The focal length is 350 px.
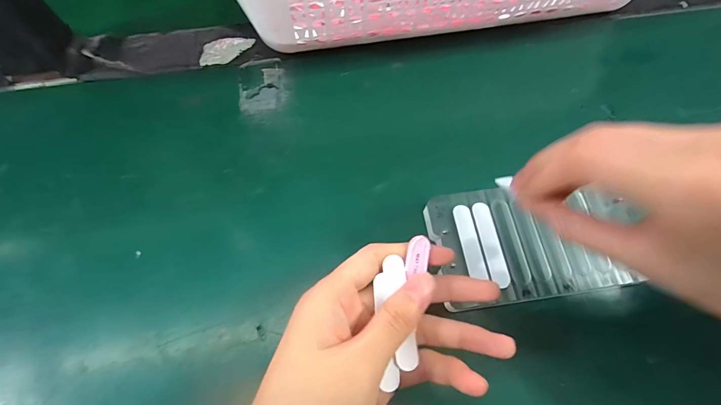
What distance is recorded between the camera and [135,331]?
198mm

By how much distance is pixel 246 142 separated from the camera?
241mm

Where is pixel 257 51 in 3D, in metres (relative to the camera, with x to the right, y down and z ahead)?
(-0.080, -0.118, 0.274)

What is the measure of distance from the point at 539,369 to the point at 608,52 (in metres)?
0.26

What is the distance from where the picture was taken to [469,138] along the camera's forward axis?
23.6cm

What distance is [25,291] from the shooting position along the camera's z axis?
209 millimetres

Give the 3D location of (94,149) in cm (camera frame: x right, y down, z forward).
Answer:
(-18.3, -3.7, 24.0)

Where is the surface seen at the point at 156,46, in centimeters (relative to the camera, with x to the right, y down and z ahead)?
(-15.9, -12.2, 27.3)

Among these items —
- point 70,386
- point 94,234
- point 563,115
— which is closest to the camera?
point 70,386

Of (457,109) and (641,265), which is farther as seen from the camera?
(457,109)

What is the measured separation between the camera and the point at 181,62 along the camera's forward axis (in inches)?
10.51

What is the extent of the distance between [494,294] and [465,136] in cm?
11.4

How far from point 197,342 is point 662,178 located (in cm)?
22.0

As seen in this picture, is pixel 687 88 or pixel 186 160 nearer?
pixel 186 160

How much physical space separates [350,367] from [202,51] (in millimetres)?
259

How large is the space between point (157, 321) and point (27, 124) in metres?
0.17

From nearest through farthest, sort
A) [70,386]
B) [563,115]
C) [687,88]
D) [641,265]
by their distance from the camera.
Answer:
[641,265]
[70,386]
[563,115]
[687,88]

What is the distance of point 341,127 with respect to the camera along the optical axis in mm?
247

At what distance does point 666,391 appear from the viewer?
0.617 feet

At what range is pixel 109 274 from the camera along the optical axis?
211 millimetres

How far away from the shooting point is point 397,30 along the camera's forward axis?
26.4 cm

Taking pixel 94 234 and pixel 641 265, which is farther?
pixel 94 234
